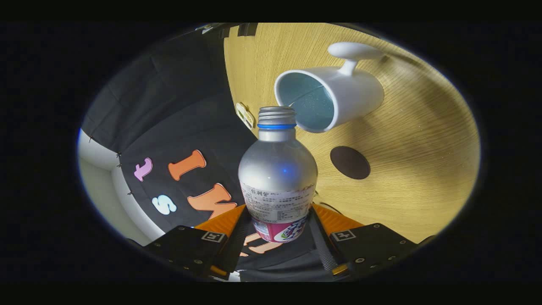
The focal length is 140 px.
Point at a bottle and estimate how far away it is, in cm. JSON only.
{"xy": [277, 165], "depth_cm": 8.9}
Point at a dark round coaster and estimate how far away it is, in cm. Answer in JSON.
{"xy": [349, 161], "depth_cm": 20.7}
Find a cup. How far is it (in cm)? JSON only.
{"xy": [332, 94], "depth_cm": 7.2}
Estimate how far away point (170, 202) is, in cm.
61.8
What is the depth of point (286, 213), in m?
0.100
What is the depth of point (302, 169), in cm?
9.3
